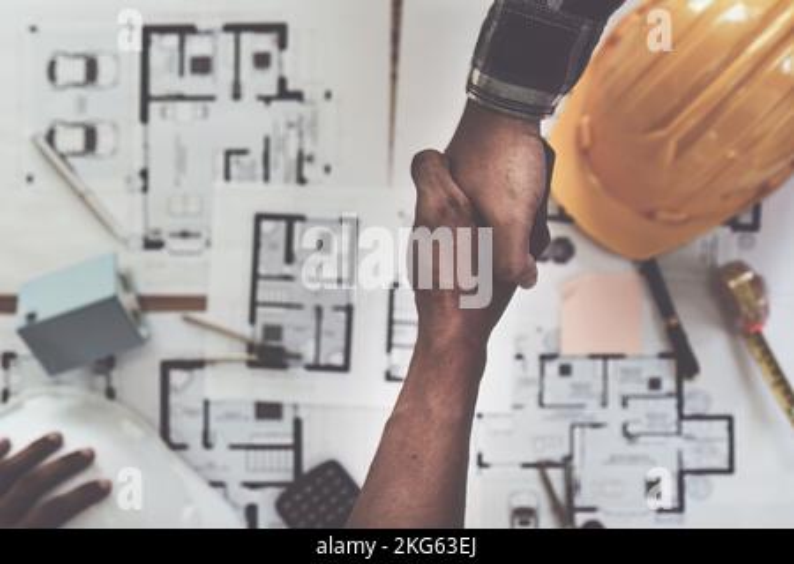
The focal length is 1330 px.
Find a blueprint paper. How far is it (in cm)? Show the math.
Pixel: (323, 318)
Edge pixels: (214, 233), (503, 409)
Span in the image = √((503 - 214)² + (409 - 233)²) = 338 px
True span ≈ 32.8 cm
Distance from the camera = focal length × true span / span in the image = 1330 × 32.8 / 338 = 129.1 cm
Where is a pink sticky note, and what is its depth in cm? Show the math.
Pixel: (602, 314)
Edge pixels: (567, 353), (637, 275)
Span in the image = √((637 - 567)² + (353 - 275)²) = 105 px
True span ≈ 10.3 cm
Distance from the camera = focal length × true span / span in the image = 1330 × 10.3 / 105 = 130.5 cm
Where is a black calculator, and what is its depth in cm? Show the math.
Pixel: (318, 497)
Edge pixels: (281, 517), (353, 482)
Span in the image = √((353 - 281)² + (517 - 482)²) = 80 px
True span ≈ 7.8 cm
Distance from the camera = focal length × true span / span in the image = 1330 × 7.8 / 80 = 129.7 cm
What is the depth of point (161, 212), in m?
1.288
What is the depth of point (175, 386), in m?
1.296
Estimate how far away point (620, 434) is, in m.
1.314
